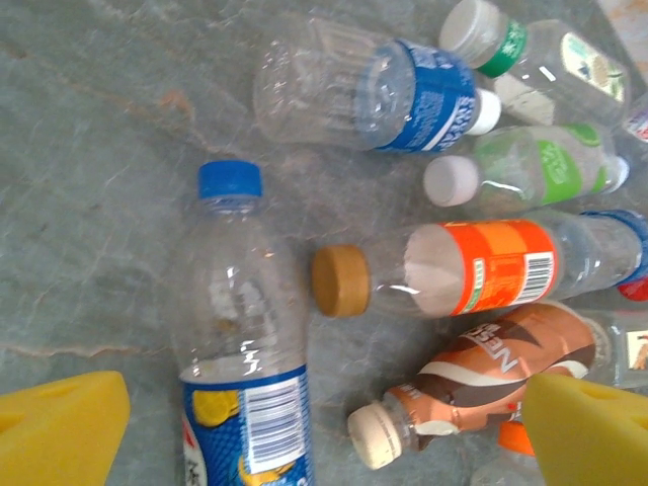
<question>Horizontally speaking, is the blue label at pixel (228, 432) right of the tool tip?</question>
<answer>No</answer>
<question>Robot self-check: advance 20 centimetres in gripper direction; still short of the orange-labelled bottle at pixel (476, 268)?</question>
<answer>No</answer>
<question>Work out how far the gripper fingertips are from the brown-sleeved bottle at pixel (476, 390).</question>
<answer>6.6 inches from the fingertips.</answer>
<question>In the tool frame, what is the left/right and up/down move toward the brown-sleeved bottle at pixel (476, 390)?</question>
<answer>To center the brown-sleeved bottle at pixel (476, 390) on the tool axis, the gripper moves 3.5 inches to the right and 4.0 inches down.</answer>
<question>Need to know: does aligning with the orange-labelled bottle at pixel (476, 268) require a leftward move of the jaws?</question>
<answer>No</answer>
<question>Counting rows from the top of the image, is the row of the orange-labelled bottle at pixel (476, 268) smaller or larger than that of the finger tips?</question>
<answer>The row number is smaller for the orange-labelled bottle at pixel (476, 268).</answer>
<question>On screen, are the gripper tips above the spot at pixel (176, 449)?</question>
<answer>Yes.</answer>
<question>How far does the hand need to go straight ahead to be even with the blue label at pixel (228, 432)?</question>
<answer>1.5 inches or so.</answer>
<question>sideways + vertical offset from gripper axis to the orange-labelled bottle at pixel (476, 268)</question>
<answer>Go 3.3 inches to the right and 1.5 inches down.</answer>
